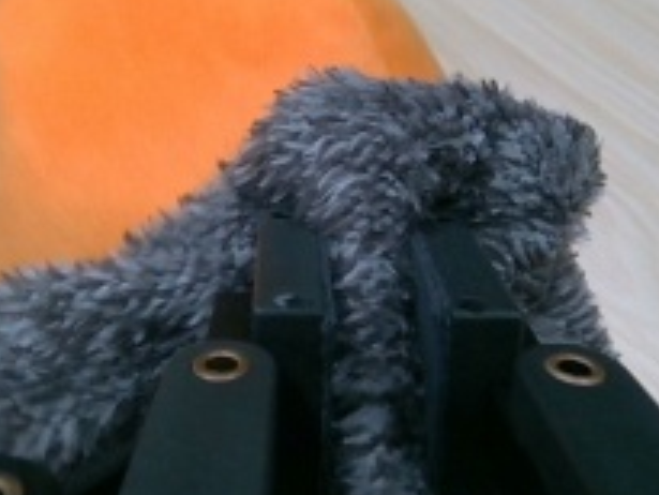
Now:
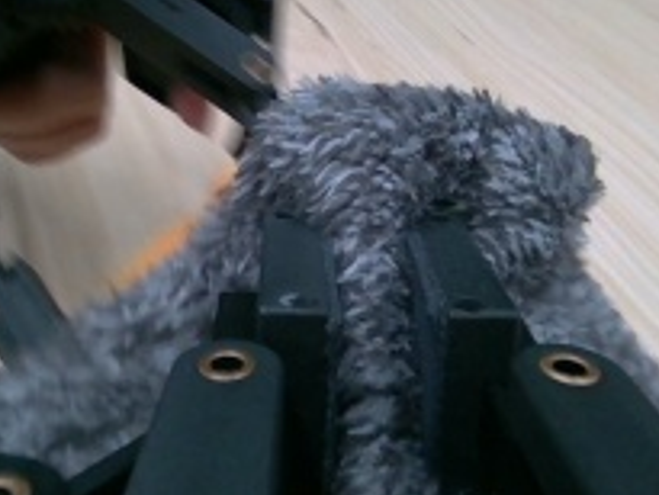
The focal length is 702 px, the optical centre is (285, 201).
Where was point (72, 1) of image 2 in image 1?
out of view
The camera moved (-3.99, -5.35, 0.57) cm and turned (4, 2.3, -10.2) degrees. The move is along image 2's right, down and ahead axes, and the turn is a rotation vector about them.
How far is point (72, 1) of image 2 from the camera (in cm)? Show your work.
Same point in image 1: out of view, so can't triangulate
Estimated depth ~ 15.1 cm
